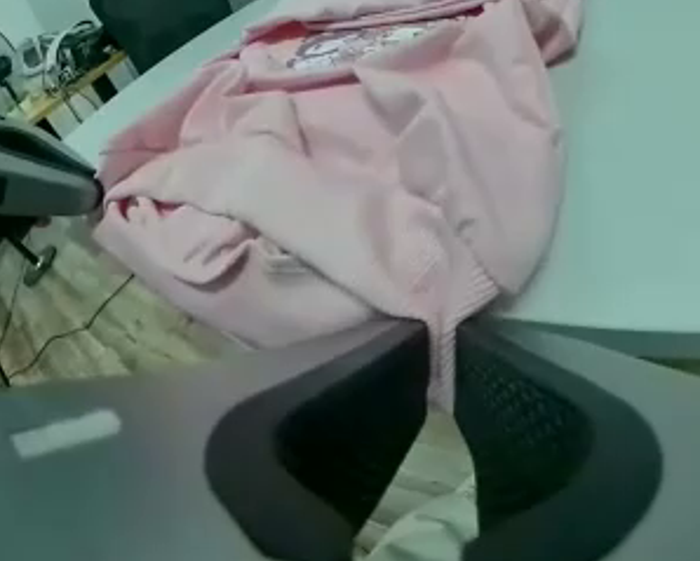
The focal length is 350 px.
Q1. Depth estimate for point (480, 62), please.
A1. 13.8 centimeters or so.

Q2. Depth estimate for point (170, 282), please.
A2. 18.1 centimeters or so.

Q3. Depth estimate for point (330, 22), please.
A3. 31.3 centimeters or so.

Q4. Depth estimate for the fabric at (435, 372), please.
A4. 11.1 centimeters or so.

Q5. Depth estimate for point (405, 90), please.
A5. 13.5 centimeters or so.

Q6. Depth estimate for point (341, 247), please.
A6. 12.6 centimeters or so.

